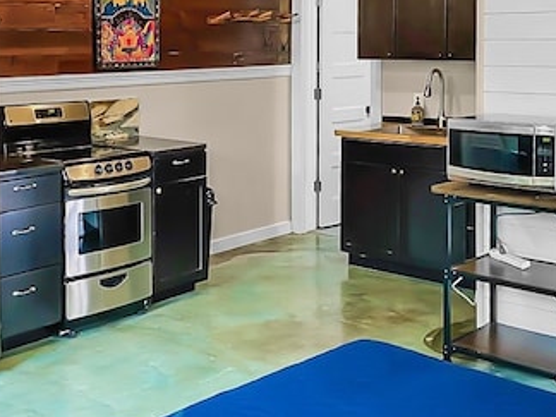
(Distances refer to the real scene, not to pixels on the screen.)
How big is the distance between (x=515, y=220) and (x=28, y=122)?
279 cm

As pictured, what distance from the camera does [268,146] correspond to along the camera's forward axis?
25.6 ft

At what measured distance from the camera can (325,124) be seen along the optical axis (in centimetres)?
819

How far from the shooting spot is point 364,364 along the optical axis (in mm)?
2858

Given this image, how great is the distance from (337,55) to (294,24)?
53 cm

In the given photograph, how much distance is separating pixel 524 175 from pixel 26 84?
295 cm

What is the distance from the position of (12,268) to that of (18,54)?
4.60ft

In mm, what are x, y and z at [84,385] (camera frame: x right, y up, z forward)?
(-901, -825, 4652)

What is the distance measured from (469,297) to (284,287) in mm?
1162

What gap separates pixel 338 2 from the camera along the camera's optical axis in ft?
27.0

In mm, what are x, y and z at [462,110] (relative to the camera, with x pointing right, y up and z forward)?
(1281, 683, 7059)

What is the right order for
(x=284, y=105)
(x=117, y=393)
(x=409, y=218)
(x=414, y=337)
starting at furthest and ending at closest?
(x=284, y=105) > (x=409, y=218) > (x=414, y=337) > (x=117, y=393)

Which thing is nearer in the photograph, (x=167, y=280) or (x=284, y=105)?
(x=167, y=280)

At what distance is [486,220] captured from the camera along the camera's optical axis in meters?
5.10

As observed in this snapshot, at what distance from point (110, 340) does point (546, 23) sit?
107 inches

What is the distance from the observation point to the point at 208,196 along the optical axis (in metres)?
6.36

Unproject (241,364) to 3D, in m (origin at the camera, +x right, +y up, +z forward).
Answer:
(-0.18, -0.77, 4.97)

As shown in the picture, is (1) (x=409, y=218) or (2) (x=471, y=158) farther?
(1) (x=409, y=218)

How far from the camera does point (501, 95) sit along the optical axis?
194 inches

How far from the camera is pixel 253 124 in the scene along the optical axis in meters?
7.62

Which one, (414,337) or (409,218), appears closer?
(414,337)

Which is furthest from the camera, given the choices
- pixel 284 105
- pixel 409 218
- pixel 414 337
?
pixel 284 105

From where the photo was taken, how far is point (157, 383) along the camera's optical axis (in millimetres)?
4691
